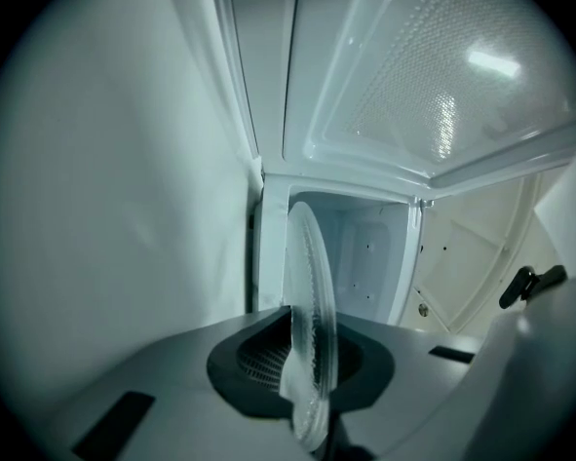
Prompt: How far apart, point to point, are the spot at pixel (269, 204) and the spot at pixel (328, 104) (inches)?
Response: 4.3

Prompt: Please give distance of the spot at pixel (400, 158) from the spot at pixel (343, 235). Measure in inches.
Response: 12.4

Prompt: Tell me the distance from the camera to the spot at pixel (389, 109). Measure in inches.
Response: 2.5

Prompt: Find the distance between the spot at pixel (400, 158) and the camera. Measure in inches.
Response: 4.0

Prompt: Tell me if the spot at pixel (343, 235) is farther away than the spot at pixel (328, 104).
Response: yep

